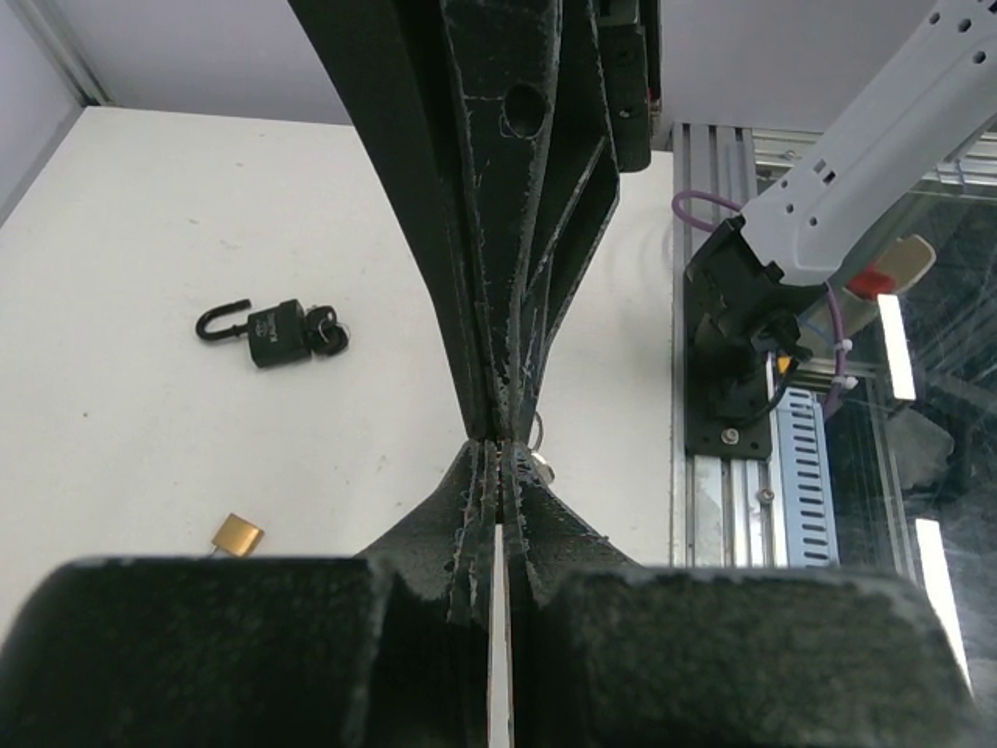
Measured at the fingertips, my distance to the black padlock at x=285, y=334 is 43.5 cm.
